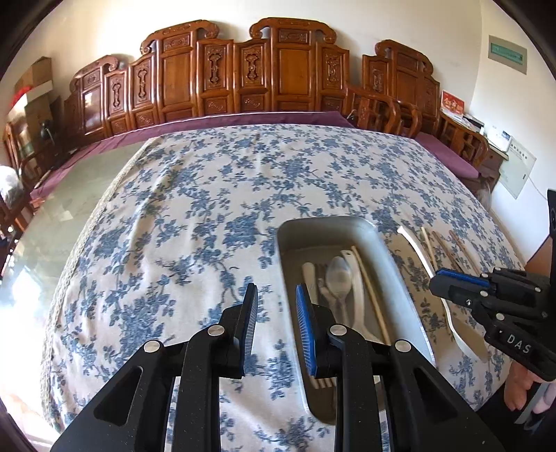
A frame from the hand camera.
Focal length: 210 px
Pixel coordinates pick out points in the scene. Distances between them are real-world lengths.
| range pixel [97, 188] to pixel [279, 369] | 0.559 metres |
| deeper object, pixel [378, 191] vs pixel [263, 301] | pixel [378, 191] |
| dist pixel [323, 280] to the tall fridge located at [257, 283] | no tall fridge visible |
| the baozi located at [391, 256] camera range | not found |
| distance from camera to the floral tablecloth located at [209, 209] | 0.330 metres |
